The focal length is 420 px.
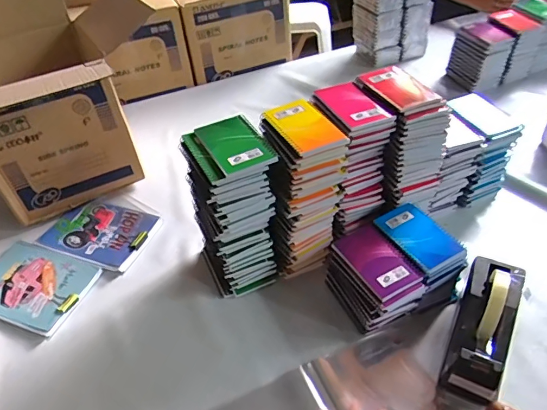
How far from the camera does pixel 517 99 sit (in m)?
1.248

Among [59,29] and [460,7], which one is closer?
[59,29]

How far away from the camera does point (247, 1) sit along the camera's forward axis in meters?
1.310

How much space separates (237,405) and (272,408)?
0.052 meters

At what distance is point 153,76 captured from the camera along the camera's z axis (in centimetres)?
134.2

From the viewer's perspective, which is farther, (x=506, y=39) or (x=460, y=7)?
(x=460, y=7)

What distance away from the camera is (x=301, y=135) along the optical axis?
2.099 ft

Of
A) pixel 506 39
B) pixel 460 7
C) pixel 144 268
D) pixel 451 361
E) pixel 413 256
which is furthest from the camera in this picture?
pixel 460 7

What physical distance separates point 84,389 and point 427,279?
0.565 metres

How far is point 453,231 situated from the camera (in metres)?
0.889

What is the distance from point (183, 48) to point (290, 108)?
752mm

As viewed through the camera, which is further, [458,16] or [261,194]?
[458,16]

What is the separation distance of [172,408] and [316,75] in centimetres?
114.6

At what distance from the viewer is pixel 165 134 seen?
3.978 ft

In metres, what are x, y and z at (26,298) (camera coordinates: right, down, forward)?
(-0.463, 0.176, 0.795)

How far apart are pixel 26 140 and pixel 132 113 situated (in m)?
0.482

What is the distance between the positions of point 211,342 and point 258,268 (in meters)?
0.153

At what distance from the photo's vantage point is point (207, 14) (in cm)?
127.4

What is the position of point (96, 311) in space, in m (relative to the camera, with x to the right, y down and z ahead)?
(-0.316, 0.190, 0.756)

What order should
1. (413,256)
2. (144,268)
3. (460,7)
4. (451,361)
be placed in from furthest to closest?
(460,7), (144,268), (413,256), (451,361)

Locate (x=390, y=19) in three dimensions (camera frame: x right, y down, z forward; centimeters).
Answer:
(37.0, -58.9, 134.0)

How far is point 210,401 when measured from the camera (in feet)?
2.094

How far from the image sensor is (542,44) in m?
1.260
